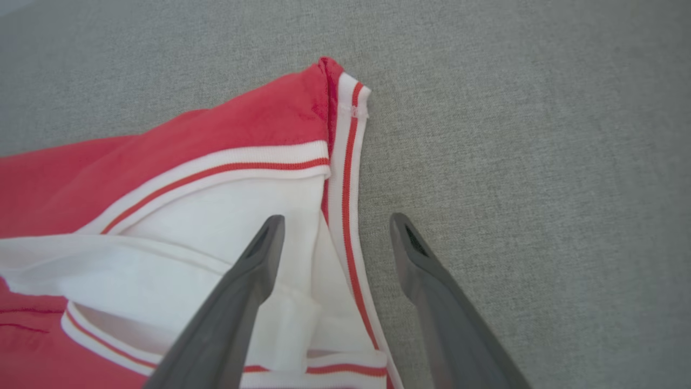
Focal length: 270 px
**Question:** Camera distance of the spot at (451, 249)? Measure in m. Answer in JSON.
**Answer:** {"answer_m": 0.125}

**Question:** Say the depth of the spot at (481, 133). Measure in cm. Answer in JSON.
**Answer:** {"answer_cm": 13.4}

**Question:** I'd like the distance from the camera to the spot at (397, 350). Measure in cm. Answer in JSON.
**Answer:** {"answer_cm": 12.3}

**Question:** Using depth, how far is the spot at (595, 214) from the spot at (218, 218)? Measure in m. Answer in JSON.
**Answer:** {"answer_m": 0.180}

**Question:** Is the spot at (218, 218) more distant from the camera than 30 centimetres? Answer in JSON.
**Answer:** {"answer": false}

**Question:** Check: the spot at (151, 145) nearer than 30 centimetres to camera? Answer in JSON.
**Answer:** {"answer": true}

